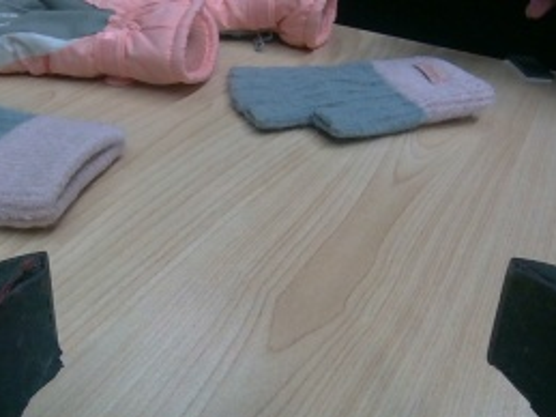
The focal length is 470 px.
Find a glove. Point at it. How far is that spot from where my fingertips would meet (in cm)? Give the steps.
Where the fingertips would meet: pixel (269, 289), depth: about 11.4 cm
Glove: pixel (363, 99), depth: about 28.6 cm
Ahead = object depth - fingertip depth = 28.6 - 11.4 = 17.2 cm
Right of the fingertips: about 7.3 cm
Down from the fingertips: about -10.5 cm
Total distance = sqrt(ahead^2 + right^2 + down^2) = sqrt(17.2^2 + 7.3^2 + (-10.5)^2) = 21.4 cm
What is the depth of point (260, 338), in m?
0.16
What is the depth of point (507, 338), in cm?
8.9
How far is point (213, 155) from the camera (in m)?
0.25
